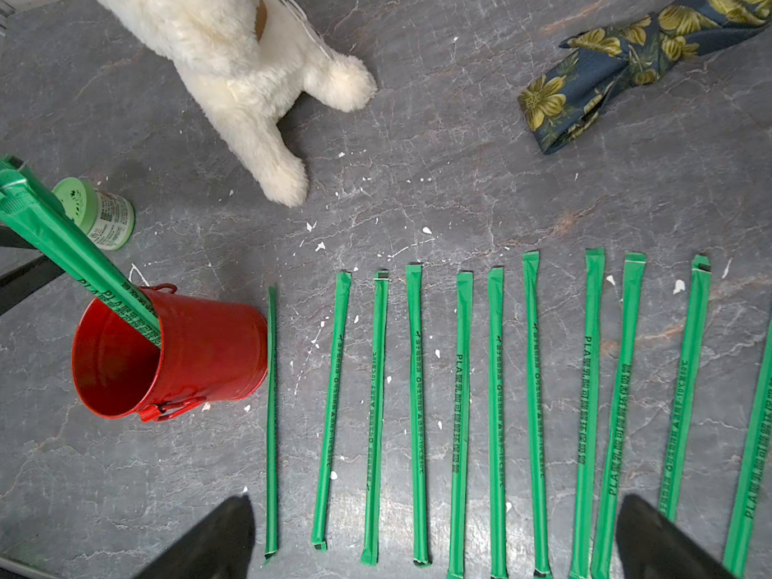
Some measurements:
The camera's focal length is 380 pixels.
How far should you strafe to line up with the dark floral cloth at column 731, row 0, in centimeters? Positive means right. Answer: +19.7
fingertips to the dark floral cloth, forward component along the gripper's axis only, in centimeters? Answer: 25.5
